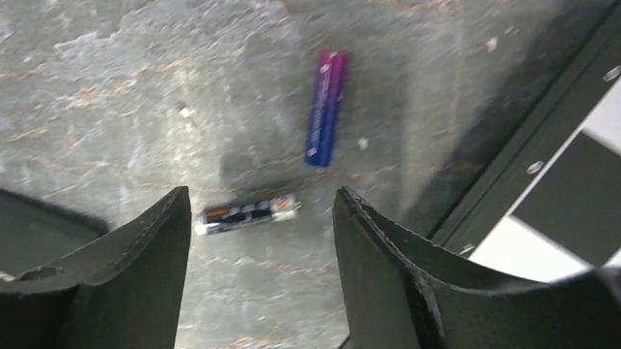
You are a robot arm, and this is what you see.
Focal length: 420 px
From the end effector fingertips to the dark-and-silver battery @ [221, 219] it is 29 mm.
